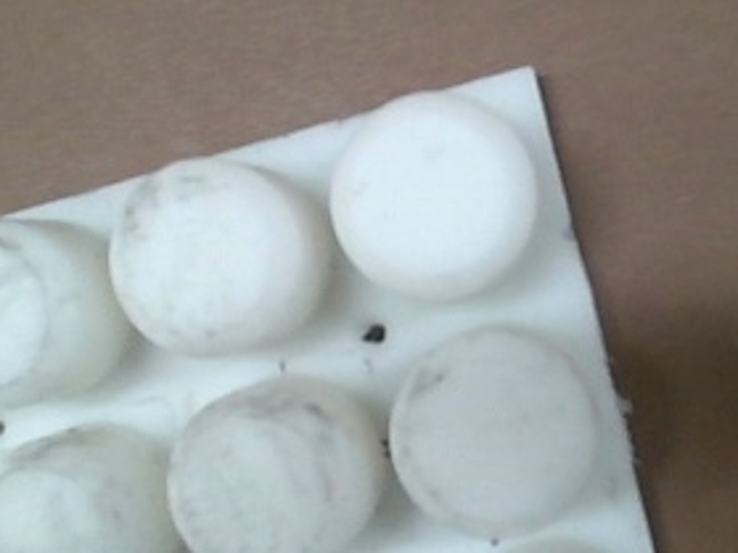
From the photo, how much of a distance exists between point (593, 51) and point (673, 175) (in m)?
0.021

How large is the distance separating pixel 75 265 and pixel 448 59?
62 millimetres

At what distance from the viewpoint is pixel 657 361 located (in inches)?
5.69

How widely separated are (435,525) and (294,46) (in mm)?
74

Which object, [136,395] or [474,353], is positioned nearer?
[474,353]

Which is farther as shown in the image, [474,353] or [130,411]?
[130,411]

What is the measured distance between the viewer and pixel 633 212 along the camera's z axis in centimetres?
14.5

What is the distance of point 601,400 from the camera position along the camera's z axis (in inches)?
5.66

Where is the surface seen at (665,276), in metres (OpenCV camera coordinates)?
(0.042, 0.000, 0.144)

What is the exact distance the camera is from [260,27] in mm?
158

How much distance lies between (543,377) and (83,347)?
0.066 metres

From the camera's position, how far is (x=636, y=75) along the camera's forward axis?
145mm

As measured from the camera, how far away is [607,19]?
14.6 cm

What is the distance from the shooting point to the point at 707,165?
0.142 m

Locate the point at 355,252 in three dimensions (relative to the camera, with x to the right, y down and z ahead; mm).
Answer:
(-2, -3, 139)

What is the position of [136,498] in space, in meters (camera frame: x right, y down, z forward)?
(-0.033, 0.032, 0.150)

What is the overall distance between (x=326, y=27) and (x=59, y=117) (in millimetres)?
46

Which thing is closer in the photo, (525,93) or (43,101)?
(525,93)

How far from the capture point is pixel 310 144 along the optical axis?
153mm

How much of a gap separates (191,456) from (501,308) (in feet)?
0.156

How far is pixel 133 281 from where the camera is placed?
14.2 cm
